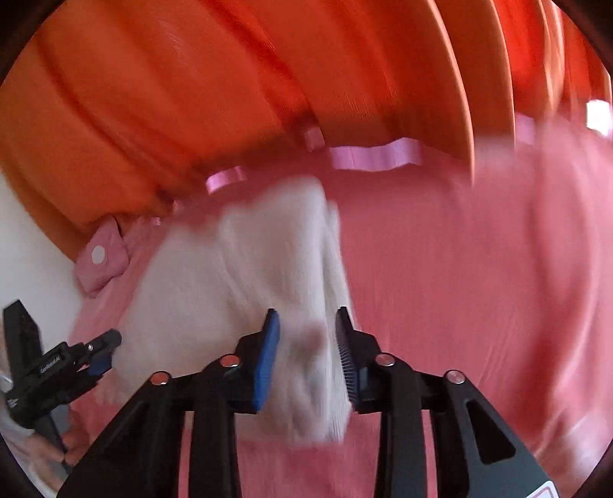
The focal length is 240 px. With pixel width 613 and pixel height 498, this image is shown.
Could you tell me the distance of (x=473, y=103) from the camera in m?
0.216

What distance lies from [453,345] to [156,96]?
0.501 m

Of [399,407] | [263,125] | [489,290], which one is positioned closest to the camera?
[399,407]

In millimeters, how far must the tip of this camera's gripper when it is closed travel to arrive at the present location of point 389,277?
113

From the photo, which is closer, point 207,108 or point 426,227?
point 426,227

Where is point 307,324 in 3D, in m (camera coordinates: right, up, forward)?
(0.000, -0.044, 0.143)

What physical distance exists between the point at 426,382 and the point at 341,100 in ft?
1.103

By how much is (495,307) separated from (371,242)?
0.148 m

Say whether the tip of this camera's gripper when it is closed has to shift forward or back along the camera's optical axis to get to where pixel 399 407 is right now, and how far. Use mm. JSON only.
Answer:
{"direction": "back", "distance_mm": 77}

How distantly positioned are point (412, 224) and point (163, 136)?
42.7 cm

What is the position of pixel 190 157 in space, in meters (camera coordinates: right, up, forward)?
(-0.222, 0.185, 0.380)

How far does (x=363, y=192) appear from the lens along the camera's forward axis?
0.319 m

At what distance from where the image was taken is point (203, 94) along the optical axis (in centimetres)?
27.9

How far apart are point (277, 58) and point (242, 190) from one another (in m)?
0.256

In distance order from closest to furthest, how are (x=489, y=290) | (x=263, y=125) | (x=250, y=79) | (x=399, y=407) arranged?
(x=399, y=407) < (x=489, y=290) < (x=250, y=79) < (x=263, y=125)

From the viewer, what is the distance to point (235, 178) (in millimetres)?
444

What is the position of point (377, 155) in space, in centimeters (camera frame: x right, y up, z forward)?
(10.8, 15.4, 33.1)

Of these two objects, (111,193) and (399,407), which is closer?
(399,407)

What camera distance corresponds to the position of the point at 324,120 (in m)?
0.314

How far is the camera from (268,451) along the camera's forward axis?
0.133 meters

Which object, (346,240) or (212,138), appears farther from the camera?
(212,138)

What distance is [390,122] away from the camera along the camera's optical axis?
0.933 feet

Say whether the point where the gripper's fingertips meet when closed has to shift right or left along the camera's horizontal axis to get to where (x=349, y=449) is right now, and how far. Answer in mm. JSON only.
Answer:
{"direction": "right", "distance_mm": 29}

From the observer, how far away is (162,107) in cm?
27.8

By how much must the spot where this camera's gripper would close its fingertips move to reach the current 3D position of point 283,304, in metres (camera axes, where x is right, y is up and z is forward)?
(-0.017, 0.003, 0.023)

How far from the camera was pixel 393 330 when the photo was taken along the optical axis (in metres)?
0.176

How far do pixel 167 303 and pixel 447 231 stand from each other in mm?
285
